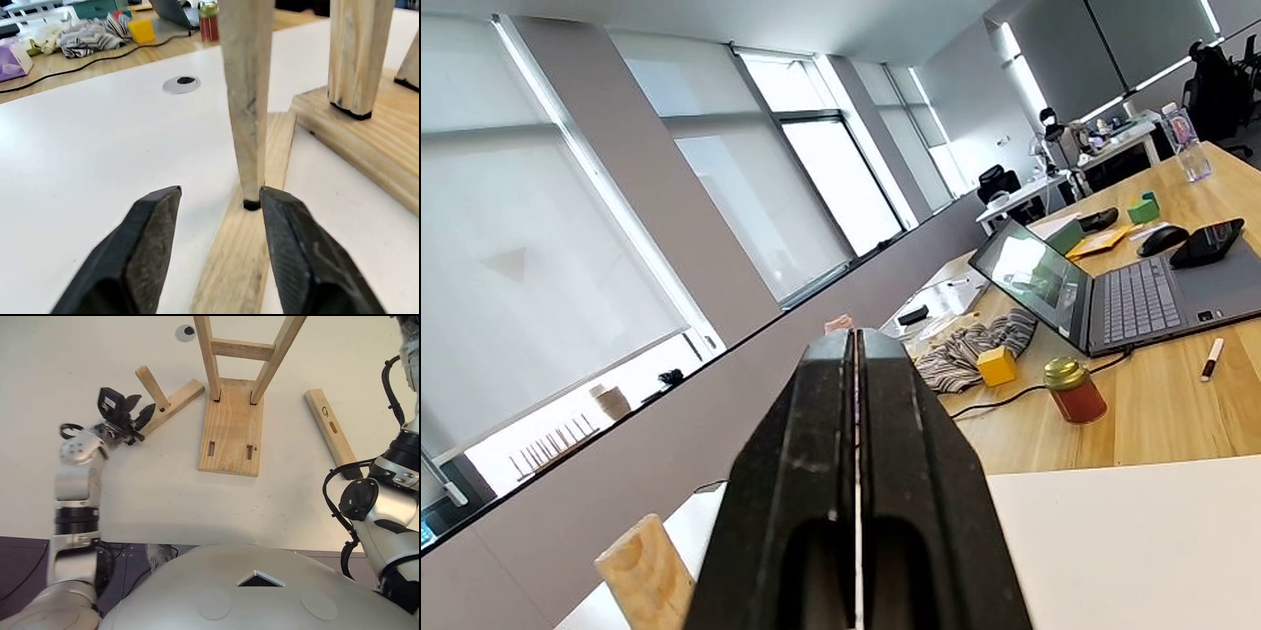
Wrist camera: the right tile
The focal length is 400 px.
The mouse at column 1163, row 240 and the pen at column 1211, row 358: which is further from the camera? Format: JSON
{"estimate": "mouse"}
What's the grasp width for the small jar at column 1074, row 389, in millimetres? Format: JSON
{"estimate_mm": 50}
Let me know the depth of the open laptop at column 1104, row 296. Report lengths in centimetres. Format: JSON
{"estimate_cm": 76.5}
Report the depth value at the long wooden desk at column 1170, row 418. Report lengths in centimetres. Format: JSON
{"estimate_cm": 43.6}
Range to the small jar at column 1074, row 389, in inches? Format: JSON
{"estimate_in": 19.7}
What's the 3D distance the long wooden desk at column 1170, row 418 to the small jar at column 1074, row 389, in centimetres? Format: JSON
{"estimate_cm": 9.8}
